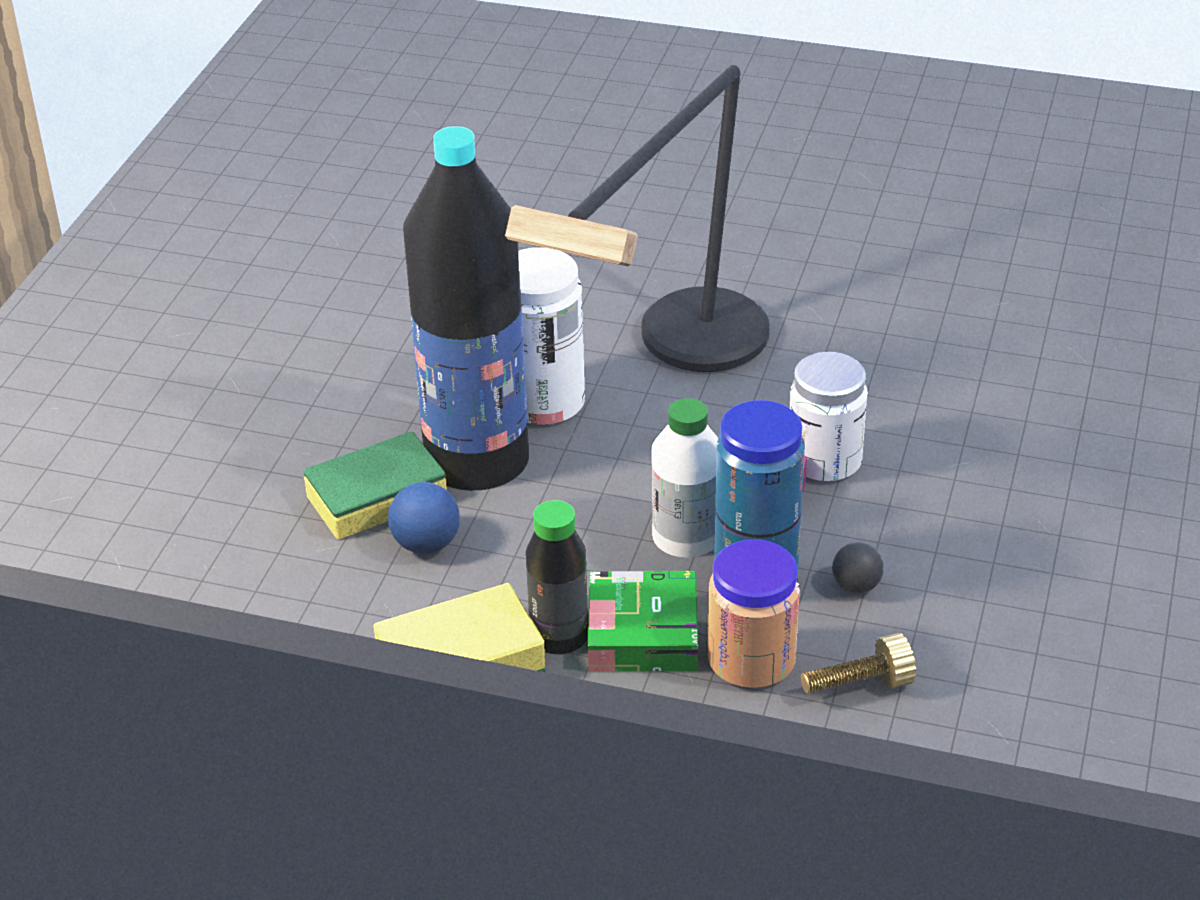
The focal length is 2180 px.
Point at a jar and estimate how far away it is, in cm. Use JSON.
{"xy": [759, 476], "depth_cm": 159.8}
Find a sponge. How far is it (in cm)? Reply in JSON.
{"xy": [369, 482], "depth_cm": 175.5}
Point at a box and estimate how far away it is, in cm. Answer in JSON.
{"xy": [642, 621], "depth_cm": 162.8}
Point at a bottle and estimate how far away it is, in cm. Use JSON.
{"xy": [557, 579], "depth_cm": 159.3}
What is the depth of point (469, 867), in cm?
109.3
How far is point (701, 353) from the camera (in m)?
1.898
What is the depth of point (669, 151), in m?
2.187
